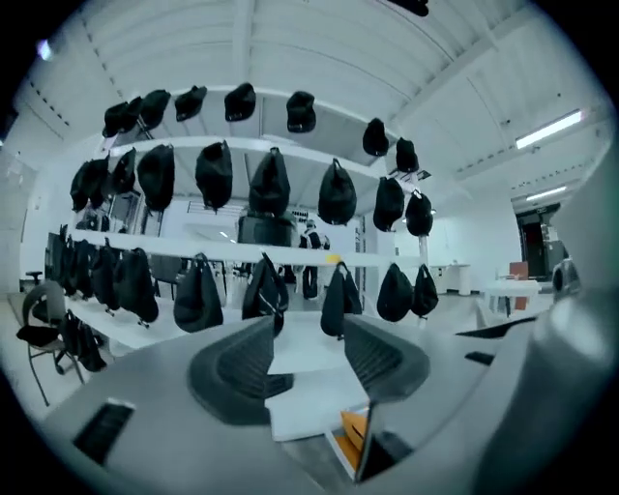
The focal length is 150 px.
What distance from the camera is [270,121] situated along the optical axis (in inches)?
28.79

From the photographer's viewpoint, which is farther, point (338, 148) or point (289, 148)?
point (338, 148)

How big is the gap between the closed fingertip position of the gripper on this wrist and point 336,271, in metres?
0.40

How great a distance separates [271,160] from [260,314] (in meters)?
0.51

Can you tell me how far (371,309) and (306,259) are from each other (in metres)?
0.92

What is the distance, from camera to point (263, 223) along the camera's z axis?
0.66 metres

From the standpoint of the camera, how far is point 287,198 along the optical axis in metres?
0.48

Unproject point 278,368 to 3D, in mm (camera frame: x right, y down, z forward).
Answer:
(-113, 434, 416)

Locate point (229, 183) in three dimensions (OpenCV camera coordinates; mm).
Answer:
(-261, -201, 417)

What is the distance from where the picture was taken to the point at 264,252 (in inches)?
17.33

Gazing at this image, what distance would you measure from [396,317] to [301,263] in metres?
0.47

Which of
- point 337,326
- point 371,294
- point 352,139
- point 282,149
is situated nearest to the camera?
point 337,326

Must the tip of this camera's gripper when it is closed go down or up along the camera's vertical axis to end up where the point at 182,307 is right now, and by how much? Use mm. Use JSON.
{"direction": "down", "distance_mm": 122}

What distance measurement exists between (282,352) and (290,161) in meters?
0.78

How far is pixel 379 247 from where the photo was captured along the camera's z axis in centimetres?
113.2

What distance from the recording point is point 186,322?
0.31m

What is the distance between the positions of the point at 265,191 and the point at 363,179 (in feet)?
1.65

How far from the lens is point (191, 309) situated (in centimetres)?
31.9

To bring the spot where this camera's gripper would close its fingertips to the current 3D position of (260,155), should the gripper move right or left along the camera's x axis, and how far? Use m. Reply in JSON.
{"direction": "left", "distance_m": 0.211}

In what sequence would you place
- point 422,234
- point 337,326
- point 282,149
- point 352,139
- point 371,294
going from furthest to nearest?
point 371,294, point 352,139, point 422,234, point 282,149, point 337,326

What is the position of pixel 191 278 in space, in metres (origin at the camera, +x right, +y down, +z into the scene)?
(-0.343, 0.097, 0.347)

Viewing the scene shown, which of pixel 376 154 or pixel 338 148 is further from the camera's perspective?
pixel 338 148

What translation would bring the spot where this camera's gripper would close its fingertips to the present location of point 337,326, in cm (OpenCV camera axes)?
(7.5, 20.0, 30.8)

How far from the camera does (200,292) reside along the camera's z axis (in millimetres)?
340

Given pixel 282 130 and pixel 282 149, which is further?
pixel 282 130

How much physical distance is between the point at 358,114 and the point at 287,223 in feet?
2.65

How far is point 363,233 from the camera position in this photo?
4.203ft
